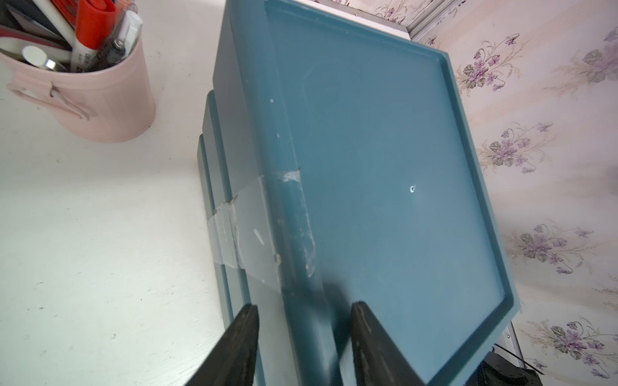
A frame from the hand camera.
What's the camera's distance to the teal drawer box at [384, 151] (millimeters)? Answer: 137 millimeters
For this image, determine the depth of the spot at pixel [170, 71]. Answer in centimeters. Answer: 28.6 centimeters
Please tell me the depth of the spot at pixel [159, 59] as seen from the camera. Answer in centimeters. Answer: 28.2 centimeters
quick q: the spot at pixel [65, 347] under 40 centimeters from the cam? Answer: yes
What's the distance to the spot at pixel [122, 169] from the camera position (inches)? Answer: 9.5 inches
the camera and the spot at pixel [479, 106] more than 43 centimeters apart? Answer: yes
